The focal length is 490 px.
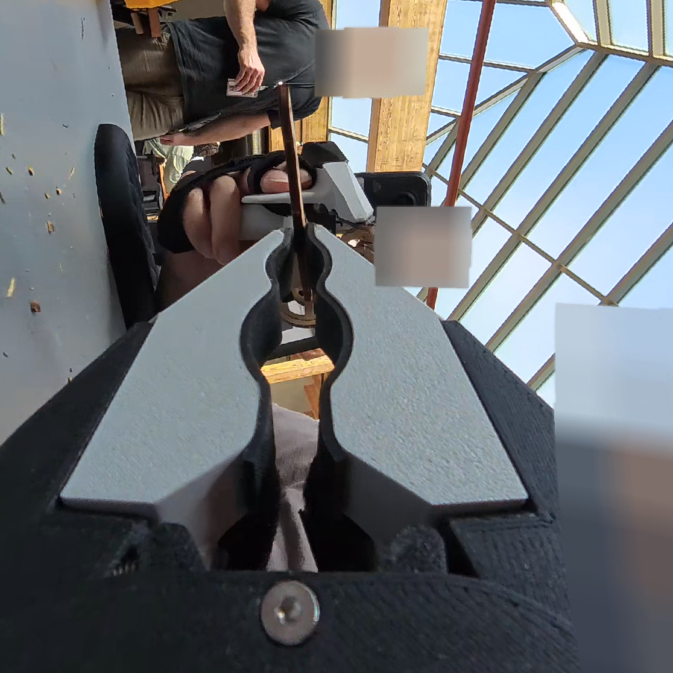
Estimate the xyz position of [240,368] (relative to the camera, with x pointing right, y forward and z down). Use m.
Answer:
(-0.017, 0.086, 0.004)

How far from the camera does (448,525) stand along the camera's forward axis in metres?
0.067

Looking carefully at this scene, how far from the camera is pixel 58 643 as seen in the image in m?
0.051

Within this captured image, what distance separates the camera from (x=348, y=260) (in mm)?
113

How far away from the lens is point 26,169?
5.60 inches

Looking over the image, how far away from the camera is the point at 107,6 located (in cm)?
51.5

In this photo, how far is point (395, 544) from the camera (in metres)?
0.064

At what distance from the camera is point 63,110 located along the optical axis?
20.8cm

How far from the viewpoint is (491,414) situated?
0.264 ft

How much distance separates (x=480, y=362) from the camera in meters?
0.089
